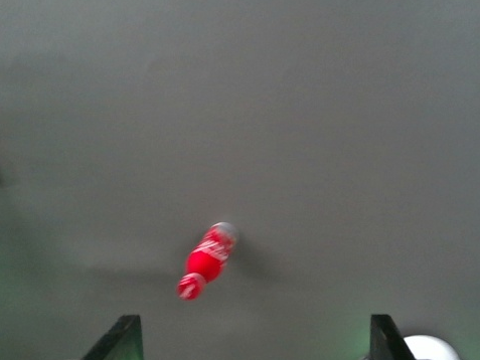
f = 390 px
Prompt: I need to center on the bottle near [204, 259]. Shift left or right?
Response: Left

